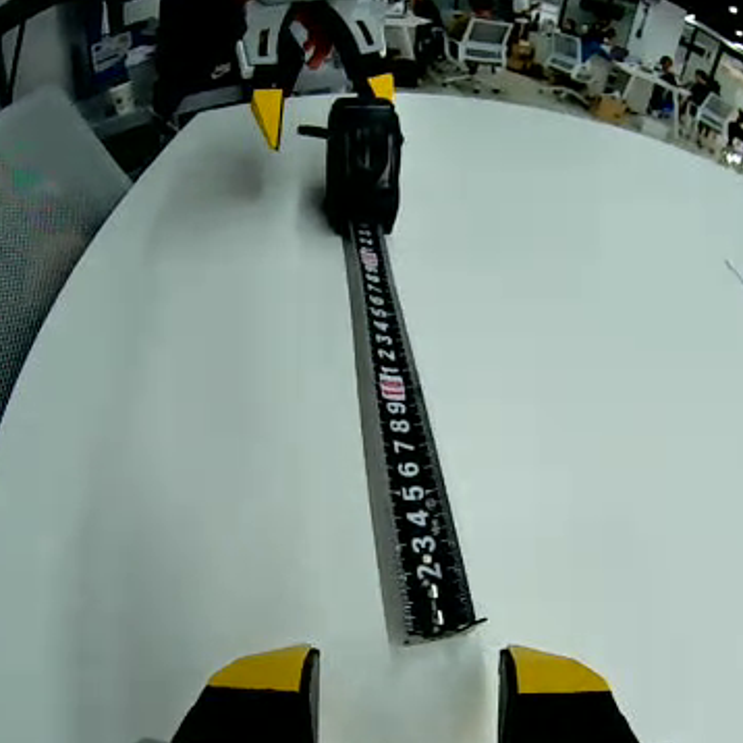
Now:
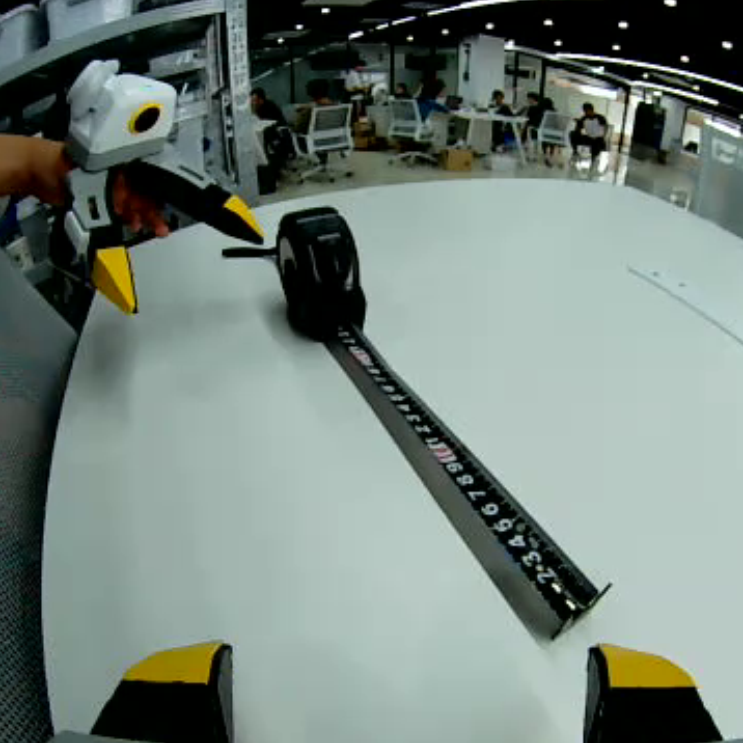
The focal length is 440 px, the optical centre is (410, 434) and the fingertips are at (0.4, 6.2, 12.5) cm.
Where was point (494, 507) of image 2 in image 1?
[415, 468]
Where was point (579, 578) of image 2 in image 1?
[462, 592]
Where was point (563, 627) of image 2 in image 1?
[414, 640]
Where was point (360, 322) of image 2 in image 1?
[387, 225]
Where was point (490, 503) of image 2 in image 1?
[413, 462]
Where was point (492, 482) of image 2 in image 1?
[428, 438]
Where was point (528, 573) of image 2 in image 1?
[406, 561]
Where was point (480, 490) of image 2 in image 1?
[409, 444]
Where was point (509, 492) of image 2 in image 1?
[438, 457]
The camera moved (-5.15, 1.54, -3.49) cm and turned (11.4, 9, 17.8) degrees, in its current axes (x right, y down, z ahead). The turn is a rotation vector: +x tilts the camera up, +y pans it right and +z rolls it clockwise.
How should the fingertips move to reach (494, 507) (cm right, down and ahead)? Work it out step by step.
Same point in image 1: (415, 468)
Lens distortion: small
Without the rotation = (415, 468) rotated by (-11.4, -9, -17.8) degrees = (370, 566)
Disparity in x = 370 − 494 = -124 px
Pixels from centre = 370 − 410 = -40 px
Depth = (focal length × move right − pixels from centre × move ahead) / disparity = (440 × (-5.15) − (-40) × (-3.49)) / (-124) = (-2266 − 139.6) / (-124) = -2405.6 / (-124) = 19.4 cm
Right of the camera = (x − centre x) × depth / focal length = (494 − 410) × 19.4 / 440 = 3.7 cm
Down from the camera = (y − centre y) × depth / focal length = (507 − 434) × 19.4 / 440 = 3.2 cm
From the fingertips = (right, down, depth) − fingertips = (3.7, 3.2, 19.4) − (0.4, 6.2, 12.5) = (3.3, -3.0, 6.9) cm
Would the fingertips close on that exact spot? no
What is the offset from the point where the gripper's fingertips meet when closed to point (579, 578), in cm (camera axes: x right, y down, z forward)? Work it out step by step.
Same point in image 1: (462, 592)
Lens distortion: too large to triangulate
Depth ≈ 16.1 cm
Right of the camera ≈ 6.8 cm
Down from the camera ≈ 5.8 cm
From the fingertips = (right, down, depth) − fingertips = (6.8, 5.8, 16.1) − (0.4, 6.2, 12.5) = (6.4, -0.4, 3.6) cm
Would the fingertips close on that exact spot? no
